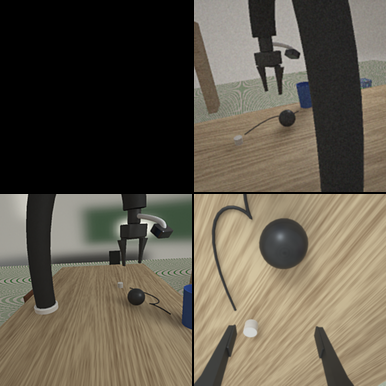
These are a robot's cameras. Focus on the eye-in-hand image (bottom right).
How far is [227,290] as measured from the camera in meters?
0.290

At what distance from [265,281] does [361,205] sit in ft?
0.607

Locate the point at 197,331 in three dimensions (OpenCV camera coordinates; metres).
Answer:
(-0.202, 0.092, 0.344)

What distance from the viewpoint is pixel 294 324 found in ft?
1.147

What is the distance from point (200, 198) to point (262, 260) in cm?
12.1

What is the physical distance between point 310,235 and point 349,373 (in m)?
0.400

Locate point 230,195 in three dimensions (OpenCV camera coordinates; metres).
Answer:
(-0.081, -0.128, 0.215)

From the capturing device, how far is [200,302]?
0.996 feet

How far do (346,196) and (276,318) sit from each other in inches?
9.46

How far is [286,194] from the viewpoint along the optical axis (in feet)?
0.721

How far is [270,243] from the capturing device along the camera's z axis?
194 mm

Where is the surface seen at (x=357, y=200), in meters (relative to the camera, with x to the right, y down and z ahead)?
(0.092, -0.123, 0.232)

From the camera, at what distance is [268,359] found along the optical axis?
40.8 centimetres

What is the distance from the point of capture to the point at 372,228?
0.254 metres

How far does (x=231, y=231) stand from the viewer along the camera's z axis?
0.239 meters

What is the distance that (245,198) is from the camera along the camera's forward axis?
214 mm
